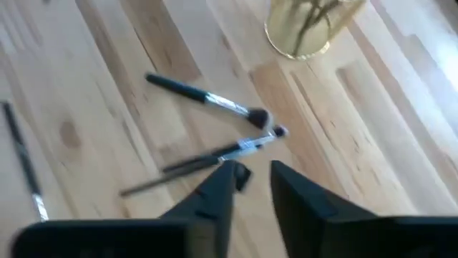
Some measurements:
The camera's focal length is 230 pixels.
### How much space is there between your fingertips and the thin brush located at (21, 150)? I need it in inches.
10.1 inches

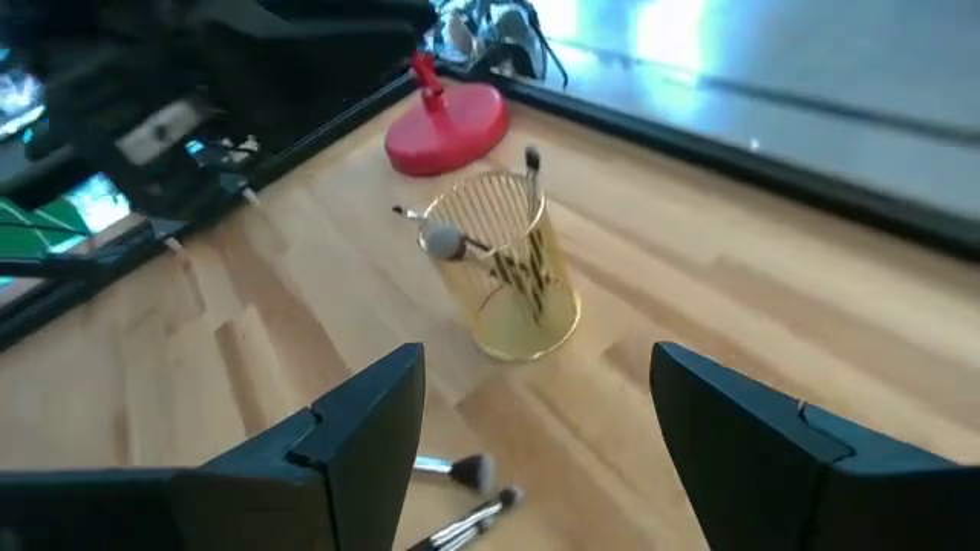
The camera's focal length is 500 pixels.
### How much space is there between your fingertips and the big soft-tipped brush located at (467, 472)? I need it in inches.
7.8 inches

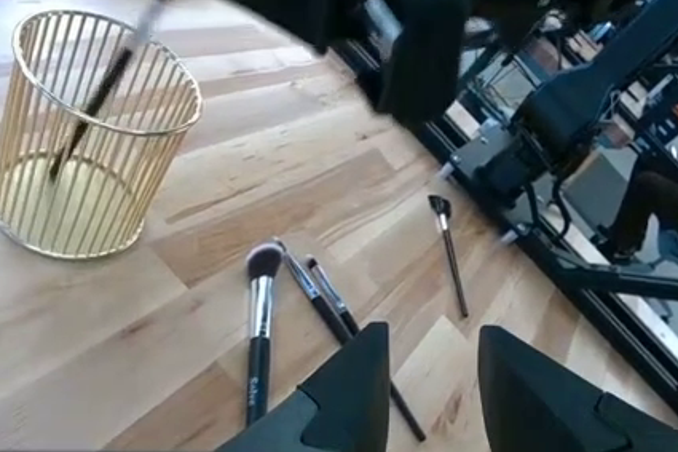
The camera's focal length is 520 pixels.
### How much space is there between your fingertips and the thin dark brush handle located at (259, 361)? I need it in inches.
8.6 inches

